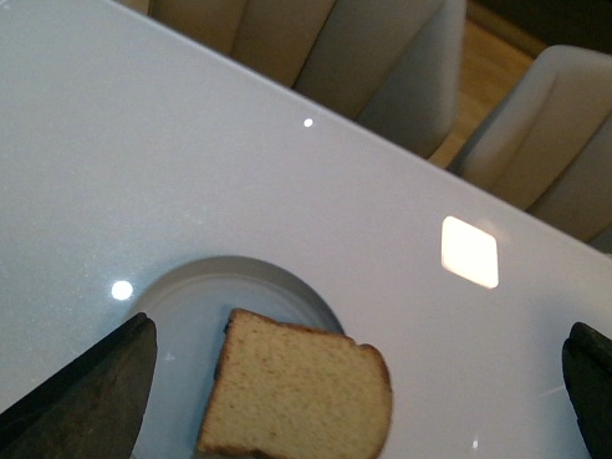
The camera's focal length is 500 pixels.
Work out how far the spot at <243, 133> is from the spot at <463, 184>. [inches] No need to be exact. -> about 13 in
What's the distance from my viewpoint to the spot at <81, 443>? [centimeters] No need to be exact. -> about 7 cm
